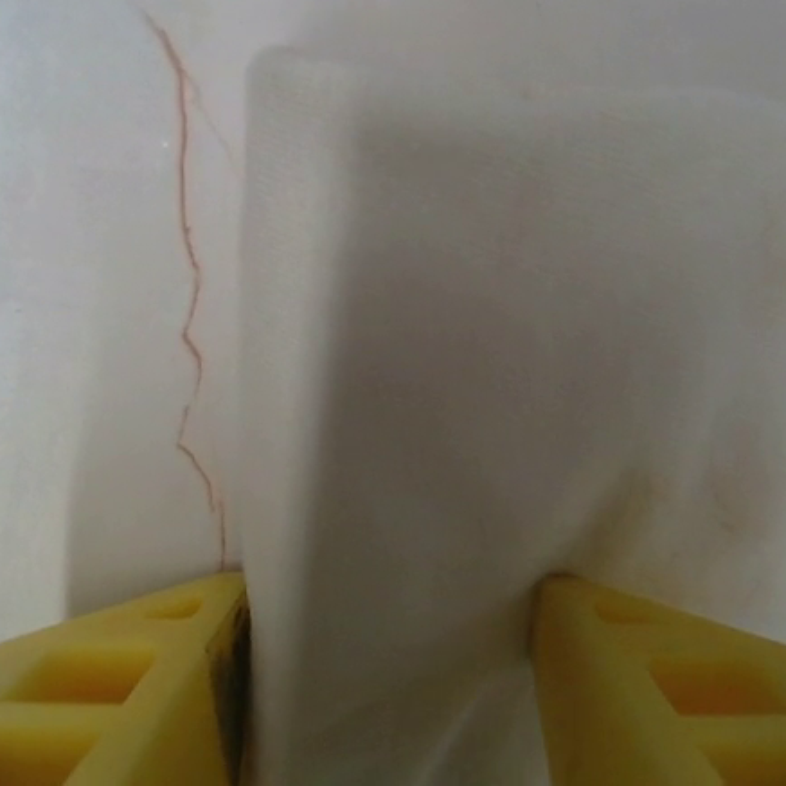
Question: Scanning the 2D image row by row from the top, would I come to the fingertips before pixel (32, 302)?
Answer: No.

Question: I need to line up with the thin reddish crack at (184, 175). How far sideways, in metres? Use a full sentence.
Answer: The side-to-side move that centers the gripper on the thin reddish crack at (184, 175) is 0.026 metres to the left.

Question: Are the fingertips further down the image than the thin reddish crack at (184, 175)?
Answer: Yes.

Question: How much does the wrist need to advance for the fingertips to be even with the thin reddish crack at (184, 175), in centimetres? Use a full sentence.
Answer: Measured along the approach axis, the fingertips are short of the thin reddish crack at (184, 175) by 1.7 centimetres.

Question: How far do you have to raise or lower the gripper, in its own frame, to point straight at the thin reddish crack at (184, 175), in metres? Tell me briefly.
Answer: It's 0.053 metres up in the gripper's frame.

